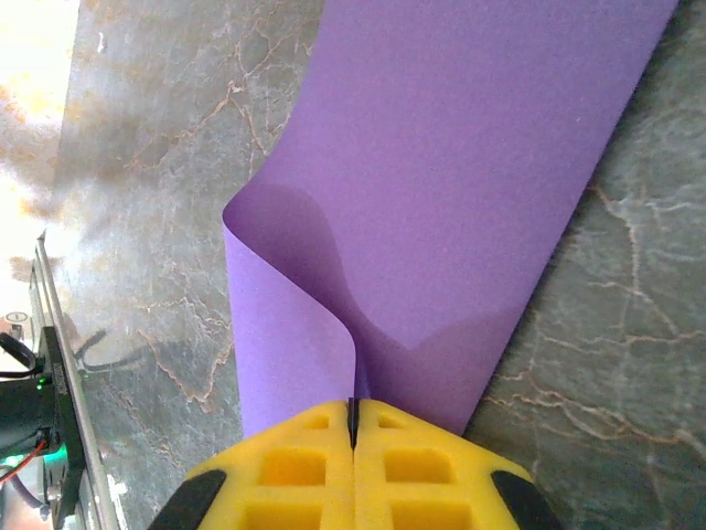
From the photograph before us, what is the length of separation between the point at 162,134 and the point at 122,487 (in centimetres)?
19.6

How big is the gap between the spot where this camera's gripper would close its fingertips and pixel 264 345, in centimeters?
4.9

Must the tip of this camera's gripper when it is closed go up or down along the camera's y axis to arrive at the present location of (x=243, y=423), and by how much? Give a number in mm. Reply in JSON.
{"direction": "down", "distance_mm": 19}

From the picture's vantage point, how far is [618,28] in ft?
0.216

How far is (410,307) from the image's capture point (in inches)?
3.58

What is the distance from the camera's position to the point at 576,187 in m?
0.069

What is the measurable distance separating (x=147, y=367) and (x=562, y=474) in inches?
8.20

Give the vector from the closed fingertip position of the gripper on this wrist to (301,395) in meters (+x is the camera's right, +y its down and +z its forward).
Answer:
(-0.016, 0.001, 0.024)

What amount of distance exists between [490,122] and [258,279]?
8.6 cm

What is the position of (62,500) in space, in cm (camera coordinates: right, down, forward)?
(-21.8, 17.7, 31.6)

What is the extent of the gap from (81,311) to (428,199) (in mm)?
360

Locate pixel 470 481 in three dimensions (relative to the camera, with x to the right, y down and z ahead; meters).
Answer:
(0.016, 0.032, 0.061)

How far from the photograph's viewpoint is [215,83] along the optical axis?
0.594 feet

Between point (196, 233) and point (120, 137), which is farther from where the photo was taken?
point (120, 137)

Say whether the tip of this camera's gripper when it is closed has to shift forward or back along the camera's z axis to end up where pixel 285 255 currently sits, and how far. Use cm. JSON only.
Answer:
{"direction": "forward", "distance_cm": 3.4}

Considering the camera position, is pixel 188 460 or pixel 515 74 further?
pixel 188 460

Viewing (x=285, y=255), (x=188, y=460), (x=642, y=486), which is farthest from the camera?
(x=188, y=460)

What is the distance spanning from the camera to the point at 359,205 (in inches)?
4.12

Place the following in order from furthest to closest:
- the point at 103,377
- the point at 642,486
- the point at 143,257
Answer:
the point at 103,377, the point at 143,257, the point at 642,486

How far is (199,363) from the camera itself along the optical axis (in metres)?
0.174

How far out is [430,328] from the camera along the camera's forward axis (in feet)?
0.287

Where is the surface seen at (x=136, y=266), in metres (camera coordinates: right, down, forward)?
(-0.127, 0.003, 0.245)

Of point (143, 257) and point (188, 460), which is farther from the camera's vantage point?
point (143, 257)

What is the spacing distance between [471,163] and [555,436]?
5.0 cm

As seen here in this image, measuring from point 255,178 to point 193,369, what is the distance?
3.43 inches

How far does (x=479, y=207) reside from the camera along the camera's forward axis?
81mm

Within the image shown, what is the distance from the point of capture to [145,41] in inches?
10.49
